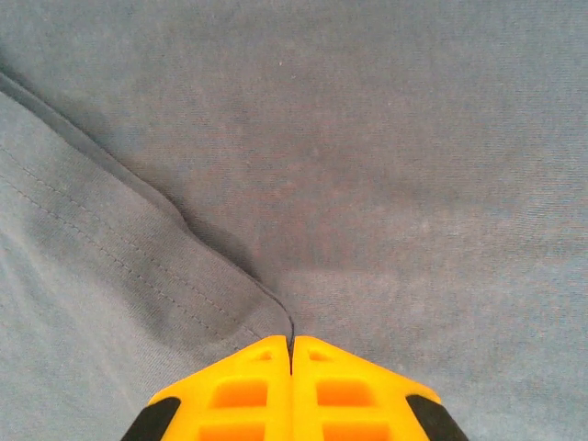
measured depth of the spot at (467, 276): 110 mm
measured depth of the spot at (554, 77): 93 mm
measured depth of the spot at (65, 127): 114 mm
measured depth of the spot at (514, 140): 98 mm
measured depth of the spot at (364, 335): 120 mm
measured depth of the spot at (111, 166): 117 mm
